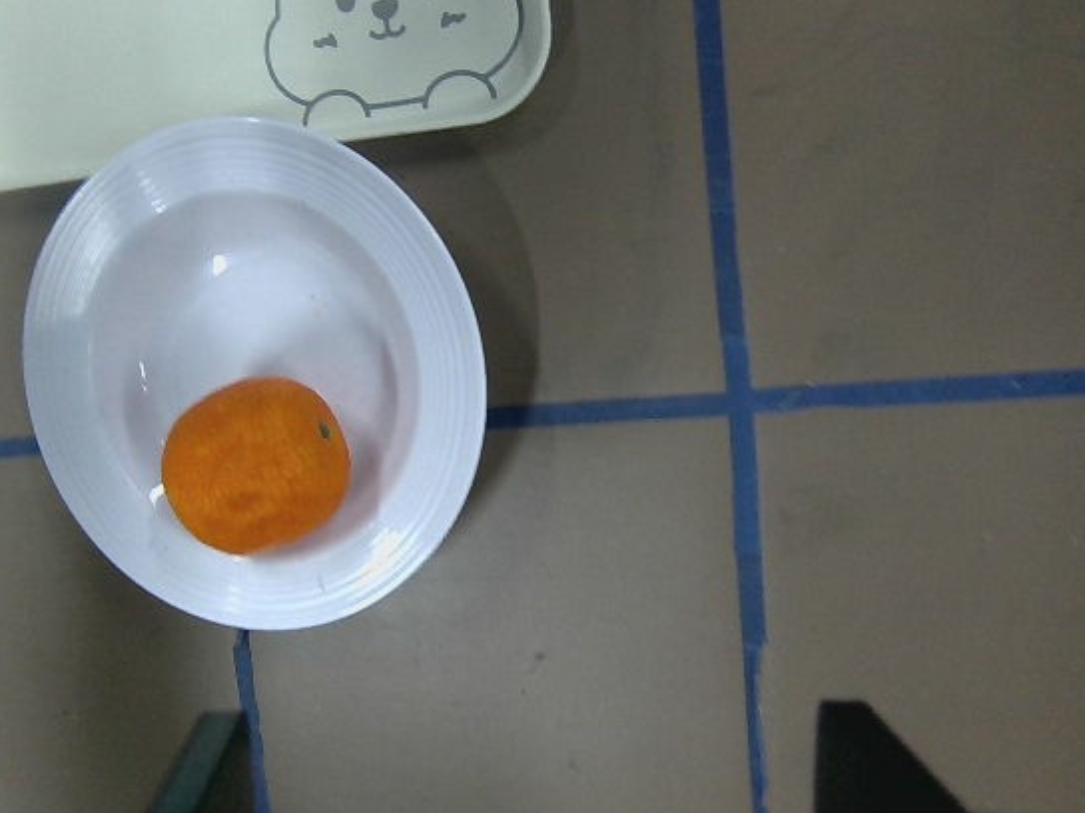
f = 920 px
Q1. Would someone be mistaken to describe the white round plate at x=236, y=250 as smaller than the orange at x=258, y=461?
A1. yes

Q2. Is the white round plate at x=236, y=250 less likely than the orange at x=258, y=461 to fit entirely within the robot hand?
A2. yes

Q3. Does hugging the right side of the frame give more or less clearance from the orange at x=258, y=461 than hugging the left side?
A3. more

Q4. If the two vertical halves of the frame changed places, would the orange at x=258, y=461 be found to the left of the centre line?
A4. no

Q5. A person stands in front of the camera, facing it. Which of their hands, left or right, is farther from the white round plate at x=236, y=250?
A5. left

